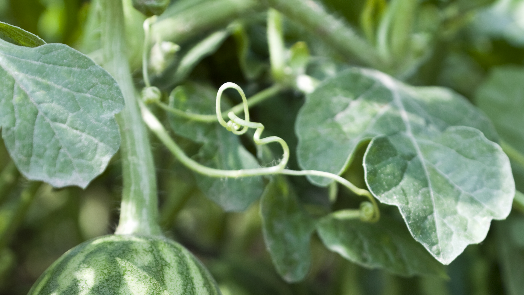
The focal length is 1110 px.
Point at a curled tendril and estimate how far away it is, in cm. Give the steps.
Position in the image: (258, 139)
Endpoints: (141, 97), (378, 205)
Span in pixels = sqrt((378 - 141)^2 + (205 - 97)^2) = 260 px
Physical span: about 12.2 cm
Depth = focal length * physical span / span in pixels = 1110 * 12.2 / 260 = 52.1 cm
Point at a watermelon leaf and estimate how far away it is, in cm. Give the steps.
Position in the image: (412, 154)
Endpoints: (312, 93), (507, 213)
Span in pixels = sqrt((507 - 312)^2 + (213 - 93)^2) = 229 px
Physical span: about 10.8 cm
Depth = focal length * physical span / span in pixels = 1110 * 10.8 / 229 = 52.3 cm
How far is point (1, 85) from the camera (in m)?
0.450
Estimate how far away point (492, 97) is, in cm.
68.4
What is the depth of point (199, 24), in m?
0.621
